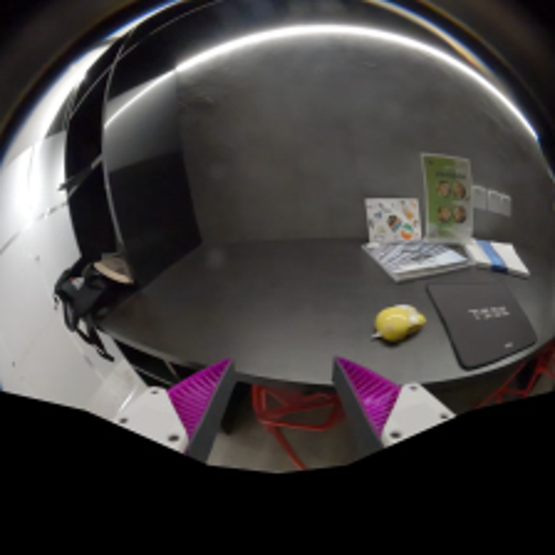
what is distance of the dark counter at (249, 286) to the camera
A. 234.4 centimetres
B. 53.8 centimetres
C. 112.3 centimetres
B. 53.8 centimetres
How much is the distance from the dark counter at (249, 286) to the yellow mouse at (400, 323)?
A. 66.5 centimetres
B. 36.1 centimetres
B. 36.1 centimetres
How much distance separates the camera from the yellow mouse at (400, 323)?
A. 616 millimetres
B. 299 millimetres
B. 299 millimetres
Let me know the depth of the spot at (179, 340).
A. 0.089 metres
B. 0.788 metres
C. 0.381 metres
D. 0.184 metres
C. 0.381 metres
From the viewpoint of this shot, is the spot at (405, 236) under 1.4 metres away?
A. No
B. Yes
B. Yes
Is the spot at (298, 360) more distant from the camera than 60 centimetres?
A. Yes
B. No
B. No
